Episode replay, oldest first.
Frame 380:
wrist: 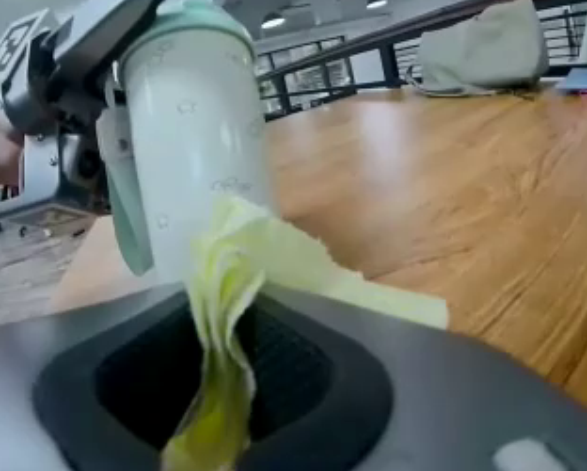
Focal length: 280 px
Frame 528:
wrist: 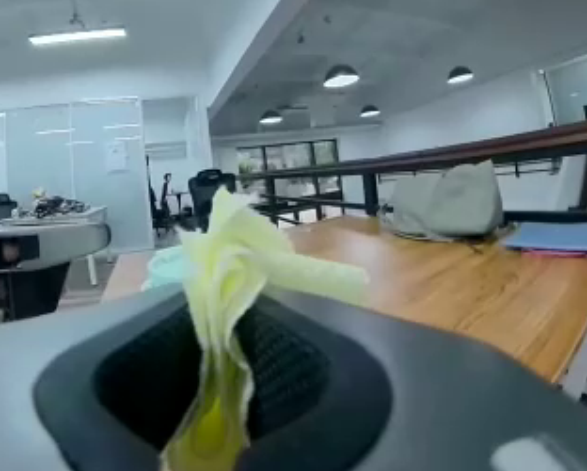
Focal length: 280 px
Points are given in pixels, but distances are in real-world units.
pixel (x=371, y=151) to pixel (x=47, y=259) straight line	7298 millimeters
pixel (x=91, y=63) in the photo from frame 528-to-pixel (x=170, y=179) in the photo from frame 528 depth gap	1429 millimeters
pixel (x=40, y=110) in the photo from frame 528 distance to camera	2763 millimeters
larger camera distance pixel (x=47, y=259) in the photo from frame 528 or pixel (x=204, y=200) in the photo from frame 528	Pixel (x=204, y=200) in the photo from frame 528
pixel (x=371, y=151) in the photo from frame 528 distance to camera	6851 millimeters
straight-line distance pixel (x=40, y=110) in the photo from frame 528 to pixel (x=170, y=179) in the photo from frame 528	2377 millimeters
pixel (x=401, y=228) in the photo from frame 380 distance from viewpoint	251 millimeters
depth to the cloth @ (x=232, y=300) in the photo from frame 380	99 millimeters
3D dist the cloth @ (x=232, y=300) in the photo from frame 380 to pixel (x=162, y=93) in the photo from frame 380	96 millimeters
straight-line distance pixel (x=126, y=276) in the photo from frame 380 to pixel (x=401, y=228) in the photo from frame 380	261 millimeters
